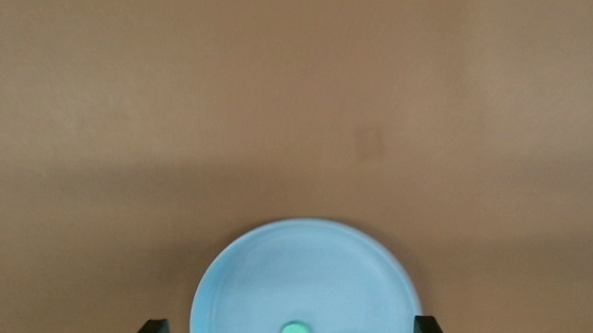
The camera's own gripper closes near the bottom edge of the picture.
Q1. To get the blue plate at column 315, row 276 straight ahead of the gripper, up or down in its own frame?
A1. down

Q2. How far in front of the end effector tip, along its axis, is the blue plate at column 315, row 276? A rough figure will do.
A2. 0.20 m

